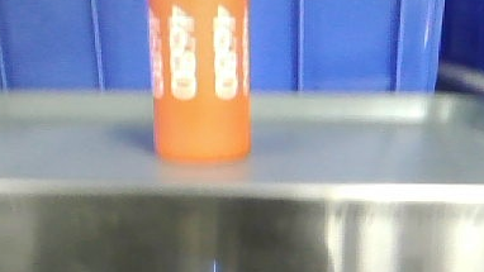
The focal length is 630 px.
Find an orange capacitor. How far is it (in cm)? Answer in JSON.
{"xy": [197, 4], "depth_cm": 26.5}
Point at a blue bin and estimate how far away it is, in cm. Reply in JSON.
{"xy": [343, 13], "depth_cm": 42.2}
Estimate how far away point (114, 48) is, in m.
0.43
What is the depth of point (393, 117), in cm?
42.5
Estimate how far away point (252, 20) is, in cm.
42.7
